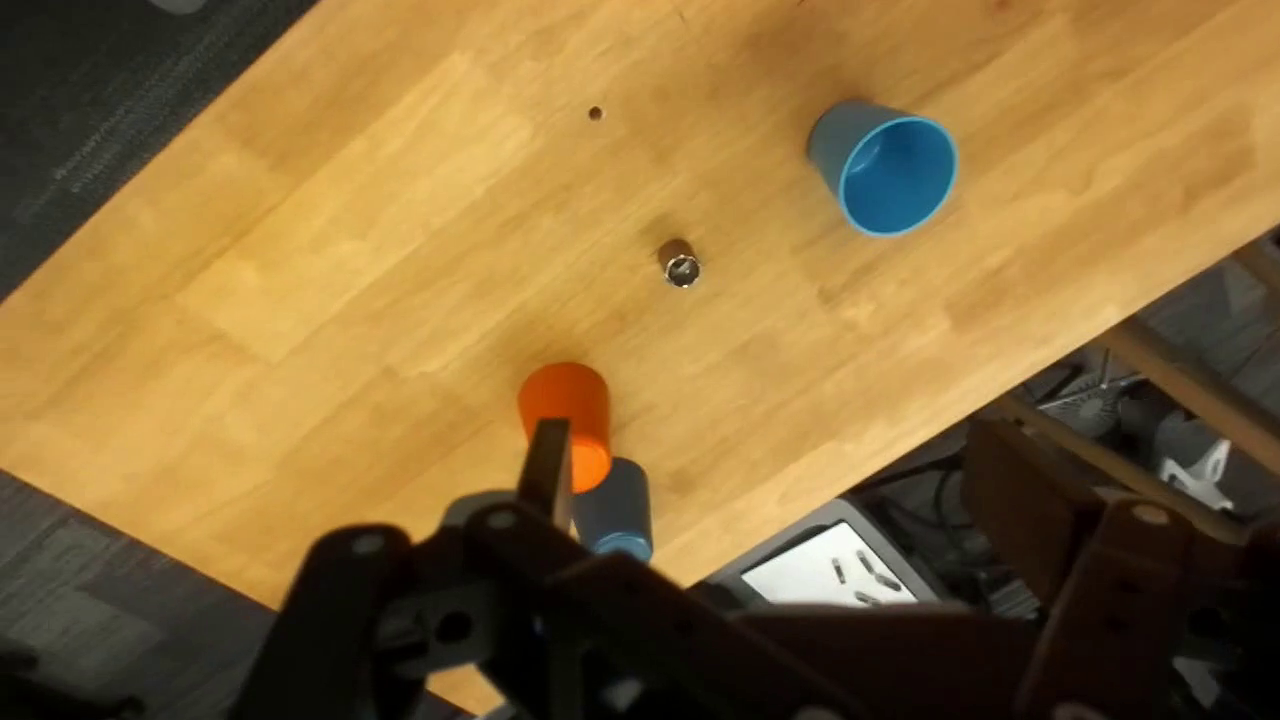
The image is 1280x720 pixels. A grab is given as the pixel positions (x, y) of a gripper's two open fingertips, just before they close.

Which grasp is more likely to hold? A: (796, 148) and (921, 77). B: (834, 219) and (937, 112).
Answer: B

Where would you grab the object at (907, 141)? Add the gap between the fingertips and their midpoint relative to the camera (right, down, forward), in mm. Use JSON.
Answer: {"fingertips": [[834, 220], [931, 105]], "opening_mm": 90, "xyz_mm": [155, -128, 475]}

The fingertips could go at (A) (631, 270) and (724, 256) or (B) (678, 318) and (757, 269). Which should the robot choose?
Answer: A

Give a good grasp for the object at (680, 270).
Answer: [[650, 275], [708, 249]]

